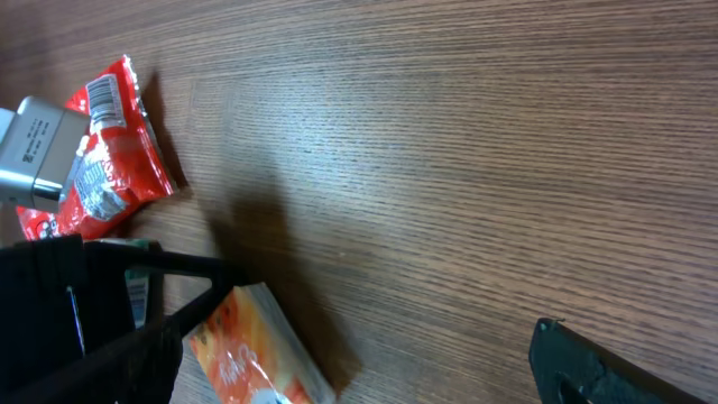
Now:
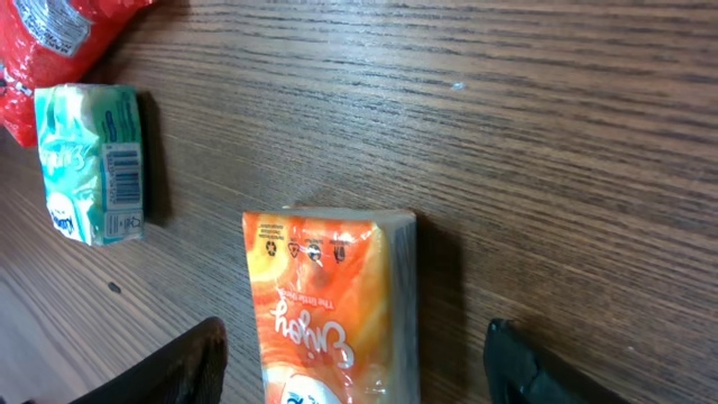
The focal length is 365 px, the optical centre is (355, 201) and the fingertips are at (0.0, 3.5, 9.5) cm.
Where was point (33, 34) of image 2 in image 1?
[87, 210]
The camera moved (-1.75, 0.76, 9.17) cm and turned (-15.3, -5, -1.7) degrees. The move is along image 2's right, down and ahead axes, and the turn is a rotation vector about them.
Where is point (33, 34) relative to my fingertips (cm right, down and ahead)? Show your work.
Match in image 1: (87, 210)
Lens distortion: small
With the camera's turn undone = (87, 210) rotated by (15.3, 5, 1.7) degrees = (127, 106)
Disparity in x = 127 - 33 = 94 px
Pixels from centre = 127 - 355 = -228 px
Depth = (focal length · move right - pixels from centre · move ahead) / disparity = (365 · (-1.75) - (-228) · 9.17) / 94 = (-638.75 - (-2090.76)) / 94 = 1452.01 / 94 = 15.4 cm
Right of the camera = (x - centre x) · depth / focal length = (33 - 355) · 15.4 / 365 = -13.6 cm
Down from the camera = (y - centre y) · depth / focal length = (34 - 201) · 15.4 / 365 = -7.0 cm
From the fingertips = (right, down, depth) - fingertips = (-13.6, -7.0, 15.4) - (0.0, 3.5, 9.5) = (-13.6, -10.5, 5.9) cm
Would the fingertips close on that exact spot? no
